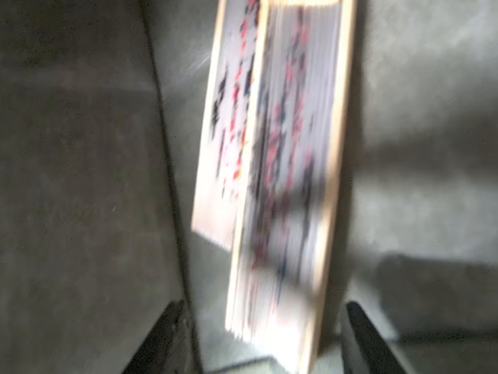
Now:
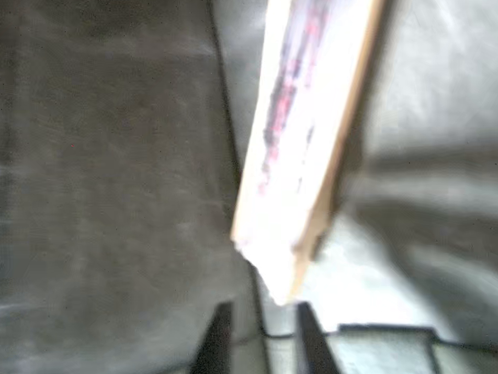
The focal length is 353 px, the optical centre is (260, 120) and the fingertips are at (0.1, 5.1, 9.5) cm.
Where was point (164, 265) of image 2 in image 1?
[98, 300]
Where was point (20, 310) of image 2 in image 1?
out of view
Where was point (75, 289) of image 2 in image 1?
out of view
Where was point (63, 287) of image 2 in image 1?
out of view
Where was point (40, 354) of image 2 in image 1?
out of view
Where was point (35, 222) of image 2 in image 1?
out of view
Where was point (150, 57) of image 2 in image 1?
[87, 91]
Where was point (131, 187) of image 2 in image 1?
[63, 219]
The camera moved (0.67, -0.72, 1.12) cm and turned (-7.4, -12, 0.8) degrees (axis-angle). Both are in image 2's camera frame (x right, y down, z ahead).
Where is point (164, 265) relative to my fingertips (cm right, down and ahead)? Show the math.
In image 1: (98, 300)
Lens distortion: small
Corrected for the turn = (98, 300) rotated by (7.4, 12, -0.8) degrees = (189, 238)
Parallax in y = 238 - 265 = -27 px
Pixels from centre = 238 - 120 = 118 px
Depth = (focal length * move down - pixels from centre * move ahead) / parallax = (353 * (-0.72) - 118 * 1.12) / (-27) = (-254.16 - 132.16) / (-27) = -386.32 / (-27) = 14.3 cm
Right of the camera ≈ -3.9 cm
Down from the camera ≈ 5.5 cm
From the fingertips = (right, down, depth) - fingertips = (-3.9, 5.5, 14.3) - (0.1, 5.1, 9.5) = (-4.0, 0.4, 4.8) cm
Between the fingers? no
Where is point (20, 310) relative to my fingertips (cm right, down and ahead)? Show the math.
In image 1: out of view, so can't triangulate
Depth by eye ≈ 10.2 cm
Right of the camera ≈ -7.0 cm
Down from the camera ≈ 5.2 cm
From the fingertips = (right, down, depth) - fingertips = (-7.0, 5.2, 10.2) - (0.1, 5.1, 9.5) = (-7.1, 0.1, 0.7) cm
Between the fingers? no
